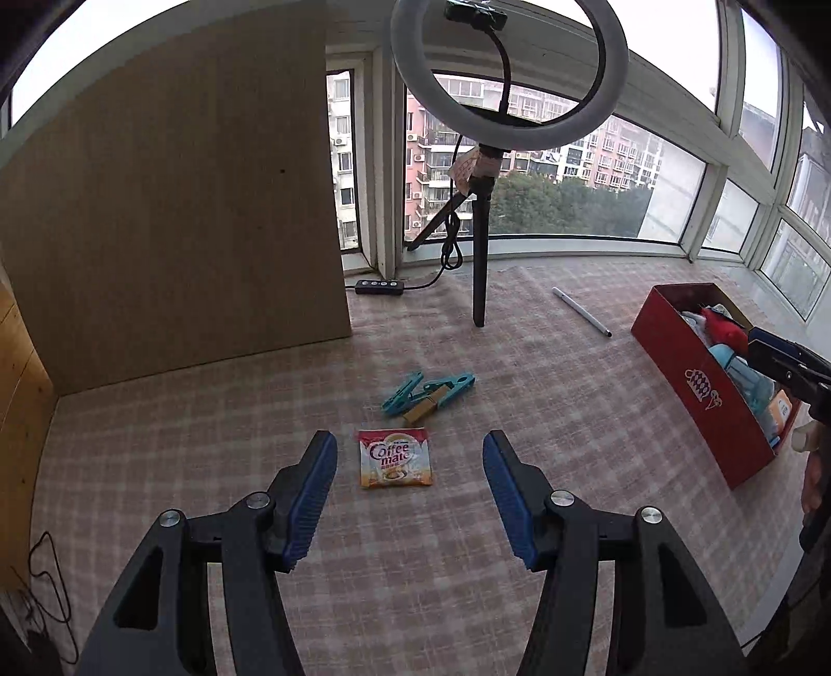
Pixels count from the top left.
If the photo is flipped horizontally, on which side of the white pen @ 581,310 would the Coffee mate sachet @ 396,458 appear: left or right? right
A hand sweeping in sideways from the right side of the frame would come level with which one first, the white pen @ 581,310 or the Coffee mate sachet @ 396,458? the white pen
